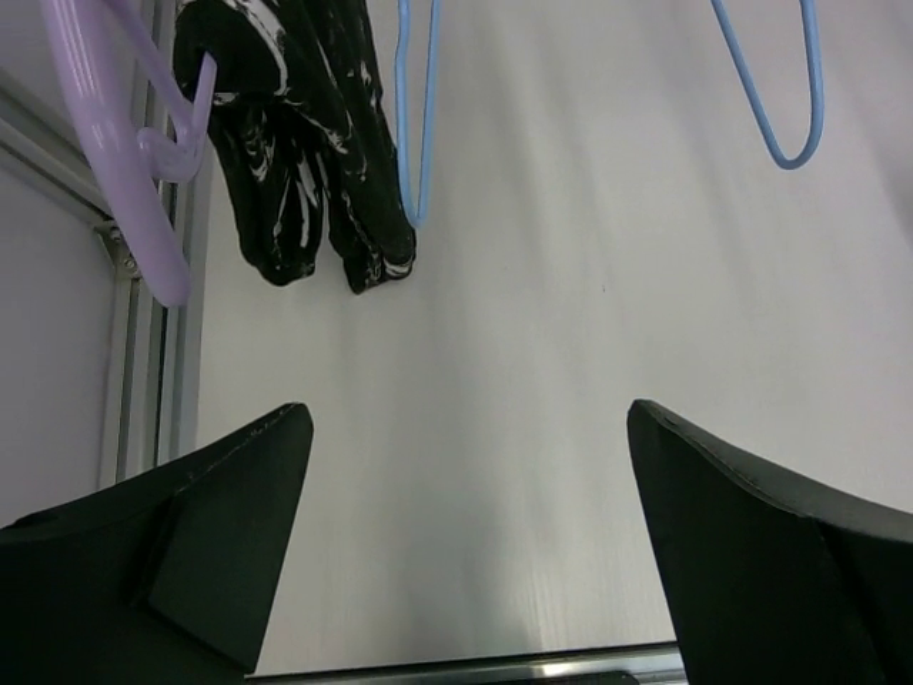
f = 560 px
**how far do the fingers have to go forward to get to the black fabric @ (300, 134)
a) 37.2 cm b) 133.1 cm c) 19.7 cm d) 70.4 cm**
c

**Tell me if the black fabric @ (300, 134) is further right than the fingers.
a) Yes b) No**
b

